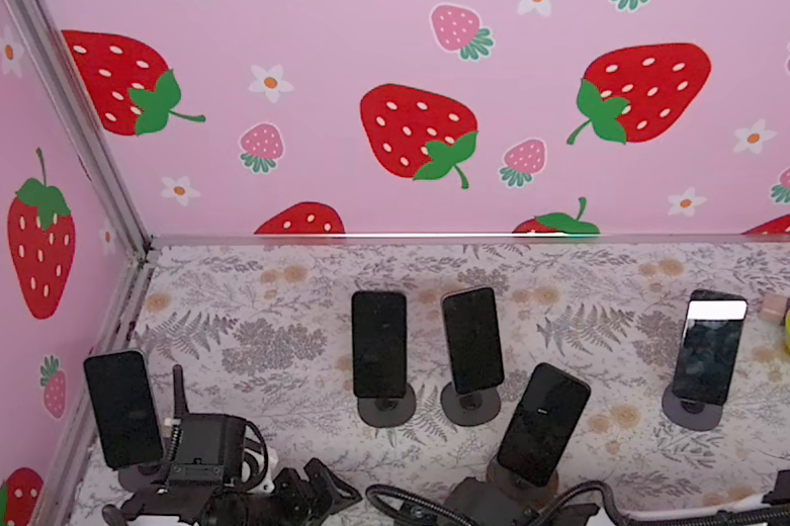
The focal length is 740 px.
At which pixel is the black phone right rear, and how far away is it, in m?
(712, 328), 0.962 m
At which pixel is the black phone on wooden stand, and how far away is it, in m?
(534, 437), 1.022 m
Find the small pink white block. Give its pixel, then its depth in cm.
(773, 305), 112.0 cm
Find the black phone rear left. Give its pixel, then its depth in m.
(380, 334), 0.952 m
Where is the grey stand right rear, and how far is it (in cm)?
(694, 416), 102.2 cm
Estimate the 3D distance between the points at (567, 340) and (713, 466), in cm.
27.1
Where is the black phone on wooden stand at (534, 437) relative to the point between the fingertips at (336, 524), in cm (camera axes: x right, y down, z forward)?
24.8, -7.1, 17.0
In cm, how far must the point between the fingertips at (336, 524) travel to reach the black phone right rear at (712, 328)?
53.5
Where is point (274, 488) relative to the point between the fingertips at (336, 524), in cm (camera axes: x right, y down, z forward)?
-5.5, -5.8, -6.7
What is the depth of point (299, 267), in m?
1.203
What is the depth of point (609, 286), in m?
1.175
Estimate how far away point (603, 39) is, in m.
1.002
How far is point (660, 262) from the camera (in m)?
1.214
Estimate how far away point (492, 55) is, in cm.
102.1
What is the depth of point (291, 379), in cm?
106.1
